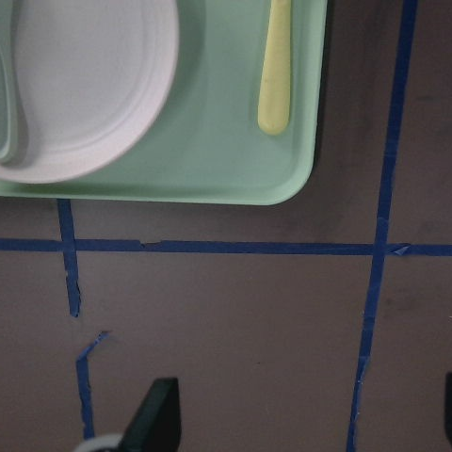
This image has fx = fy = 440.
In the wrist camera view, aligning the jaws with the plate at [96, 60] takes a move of 134 mm left and 155 mm up.
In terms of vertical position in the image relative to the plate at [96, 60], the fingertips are further down.
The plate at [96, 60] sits 292 mm from the camera.
